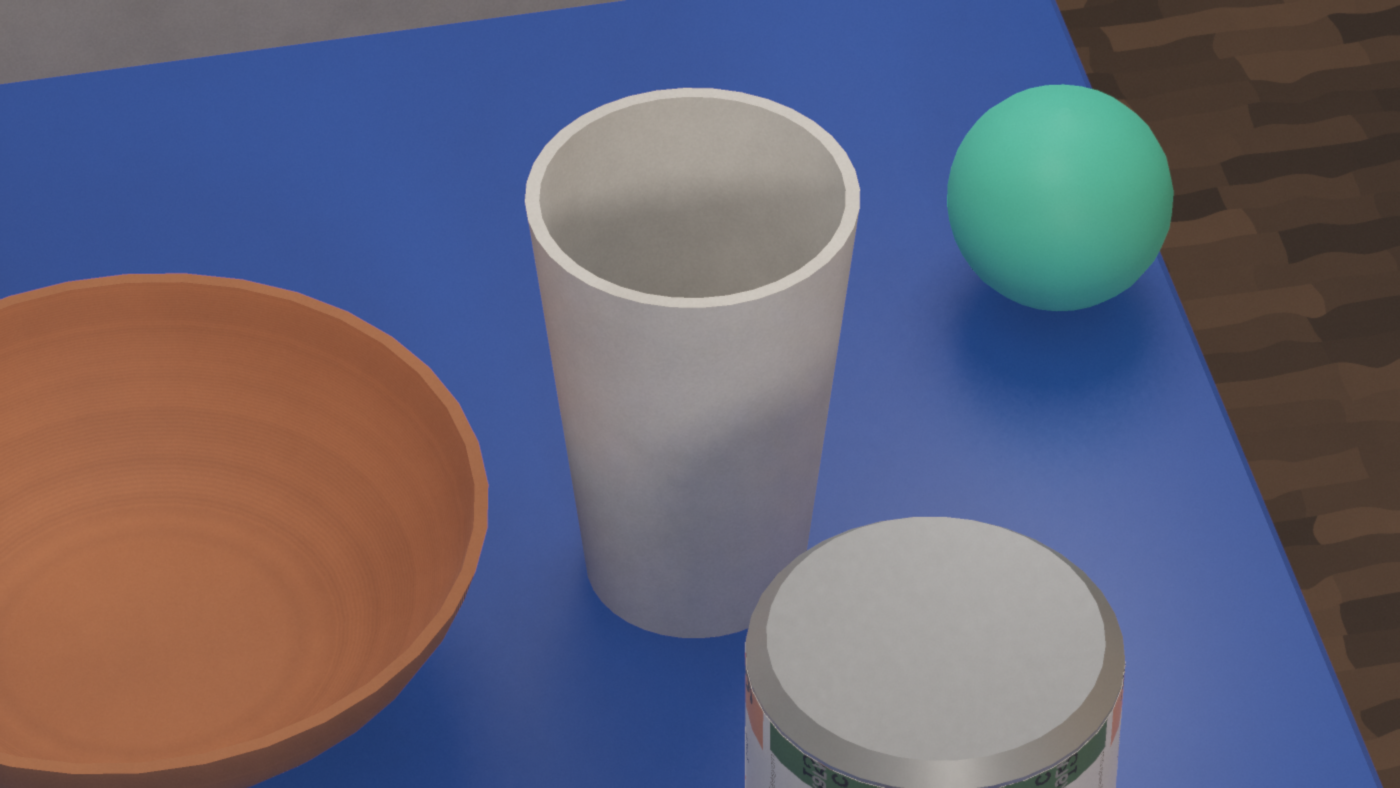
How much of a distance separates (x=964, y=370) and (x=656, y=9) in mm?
156

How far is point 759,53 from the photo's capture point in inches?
50.28

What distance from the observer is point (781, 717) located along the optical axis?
96.2 centimetres

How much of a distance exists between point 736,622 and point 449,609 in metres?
0.083

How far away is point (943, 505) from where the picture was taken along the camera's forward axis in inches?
45.56

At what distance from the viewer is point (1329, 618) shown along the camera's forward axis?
7.069 ft

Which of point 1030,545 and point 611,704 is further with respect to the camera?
point 611,704

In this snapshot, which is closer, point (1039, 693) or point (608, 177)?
point (1039, 693)

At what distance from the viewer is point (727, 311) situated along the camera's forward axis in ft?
3.429

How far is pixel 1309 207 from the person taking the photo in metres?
2.351

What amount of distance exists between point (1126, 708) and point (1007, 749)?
16.2 centimetres

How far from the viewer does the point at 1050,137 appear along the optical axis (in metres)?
1.171

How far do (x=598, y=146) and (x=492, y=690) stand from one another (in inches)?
4.90

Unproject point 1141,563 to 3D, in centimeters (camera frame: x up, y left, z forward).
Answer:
(-3.9, -10.1, 114.3)

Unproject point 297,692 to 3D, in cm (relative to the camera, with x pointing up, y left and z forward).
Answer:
(-6.6, 8.9, 110.8)

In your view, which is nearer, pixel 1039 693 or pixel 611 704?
pixel 1039 693

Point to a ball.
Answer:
(1060, 197)

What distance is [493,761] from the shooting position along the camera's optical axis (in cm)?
109.9
